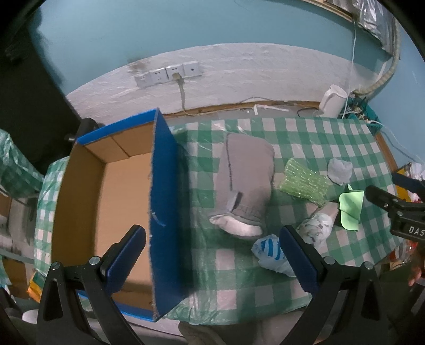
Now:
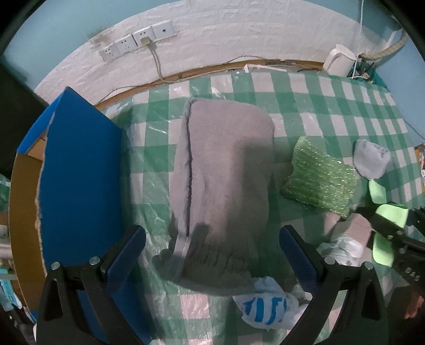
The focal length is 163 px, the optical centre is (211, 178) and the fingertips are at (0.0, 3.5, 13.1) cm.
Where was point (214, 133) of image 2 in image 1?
[242, 152]
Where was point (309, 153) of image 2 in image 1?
[295, 167]
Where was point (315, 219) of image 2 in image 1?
[300, 205]
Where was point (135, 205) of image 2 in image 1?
[192, 189]
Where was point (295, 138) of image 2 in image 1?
[287, 159]
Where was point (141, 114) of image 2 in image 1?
[193, 137]
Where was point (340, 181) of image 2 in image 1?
[316, 183]
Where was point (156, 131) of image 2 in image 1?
[204, 148]
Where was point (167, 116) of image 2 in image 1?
[211, 140]
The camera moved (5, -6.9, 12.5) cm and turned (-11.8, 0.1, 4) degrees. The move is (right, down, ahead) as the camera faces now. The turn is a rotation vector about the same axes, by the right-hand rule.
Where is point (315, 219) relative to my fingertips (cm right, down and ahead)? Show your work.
Same point in image 1: (300, 205)
Lens distortion: large, but it has little effect on this depth
Without the rotation = (300, 205) rotated by (11.8, -0.1, -4) degrees = (299, 165)
Parallax in y = 165 - 219 = -54 px
Pixels from centre = 165 - 178 = -13 px
Depth = (focal length · move down - pixels from centre · move ahead) / parallax = (163 · (-6.9) - (-13) · 12.5) / (-54) = (-1124.7 - (-162.5)) / (-54) = -962.2 / (-54) = 17.8 cm
Right of the camera ≈ 13.8 cm
Down from the camera ≈ 5.3 cm
Offset = (right, down, depth) - fingertips = (13.8, 5.3, 17.8) - (0.0, 3.5, 13.1) = (13.8, 1.8, 4.7) cm
Would closing now pinch that exact spot? no
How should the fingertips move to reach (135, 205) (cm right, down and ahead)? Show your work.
Same point in image 1: (192, 189)
Lens distortion: too large to triangulate
Depth ≈ 17.7 cm
Right of the camera ≈ -9.1 cm
Down from the camera ≈ 3.1 cm
Offset = (right, down, depth) - fingertips = (-9.1, 3.1, 17.7) - (0.0, 3.5, 13.1) = (-9.1, -0.4, 4.6) cm
Would closing now pinch that exact spot? no
